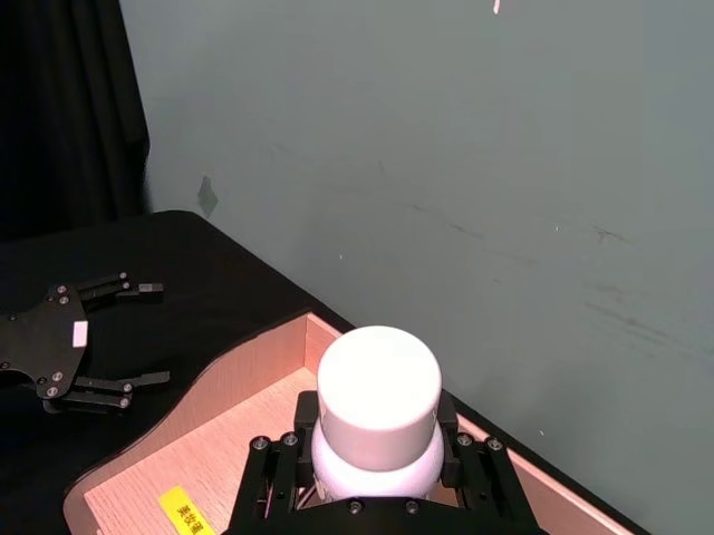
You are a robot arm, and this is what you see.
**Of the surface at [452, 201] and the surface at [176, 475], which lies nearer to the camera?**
The surface at [176, 475].

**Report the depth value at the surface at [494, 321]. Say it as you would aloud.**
Forty-two centimetres.

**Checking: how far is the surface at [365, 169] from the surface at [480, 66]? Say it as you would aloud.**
Seventeen centimetres.

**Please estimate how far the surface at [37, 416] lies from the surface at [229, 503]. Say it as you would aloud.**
Twenty-six centimetres.

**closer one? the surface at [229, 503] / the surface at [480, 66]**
The surface at [229, 503].

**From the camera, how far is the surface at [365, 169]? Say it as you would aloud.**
Forty-eight centimetres.

